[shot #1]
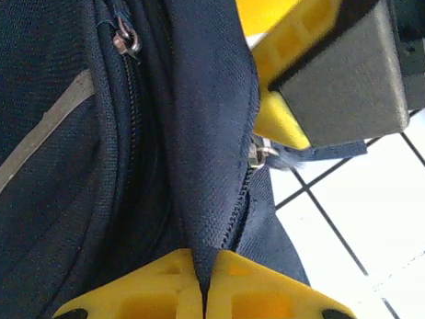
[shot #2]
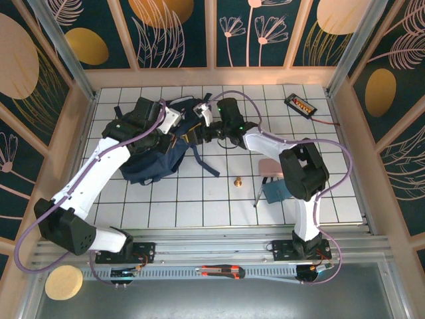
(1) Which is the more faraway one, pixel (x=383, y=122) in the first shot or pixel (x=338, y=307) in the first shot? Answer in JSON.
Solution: {"result": "pixel (x=383, y=122) in the first shot"}
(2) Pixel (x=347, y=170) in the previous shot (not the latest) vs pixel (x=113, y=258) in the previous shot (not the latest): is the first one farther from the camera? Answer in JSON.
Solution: {"result": true}
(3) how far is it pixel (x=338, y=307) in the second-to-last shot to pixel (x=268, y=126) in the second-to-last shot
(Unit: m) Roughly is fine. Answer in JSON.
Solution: {"result_m": 0.07}
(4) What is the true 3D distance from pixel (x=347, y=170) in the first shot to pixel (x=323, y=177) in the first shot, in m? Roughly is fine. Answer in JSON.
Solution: {"result_m": 0.02}
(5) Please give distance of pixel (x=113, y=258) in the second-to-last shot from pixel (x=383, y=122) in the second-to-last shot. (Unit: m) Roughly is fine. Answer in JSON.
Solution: {"result_m": 0.09}
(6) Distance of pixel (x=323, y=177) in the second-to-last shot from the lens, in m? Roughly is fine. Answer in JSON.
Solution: {"result_m": 0.32}
